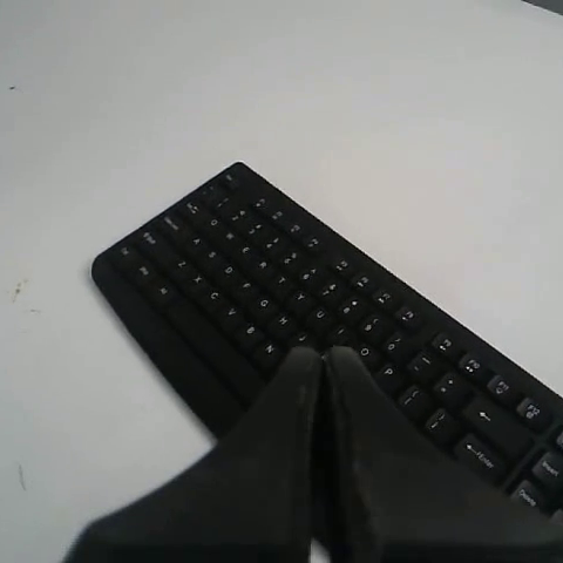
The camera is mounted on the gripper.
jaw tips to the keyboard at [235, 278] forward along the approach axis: 25.5 centimeters
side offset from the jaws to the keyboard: Left by 5.1 centimeters
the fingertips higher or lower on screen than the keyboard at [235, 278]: Lower
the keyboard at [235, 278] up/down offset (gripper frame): Down by 7.4 centimeters
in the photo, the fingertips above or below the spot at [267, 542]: Above
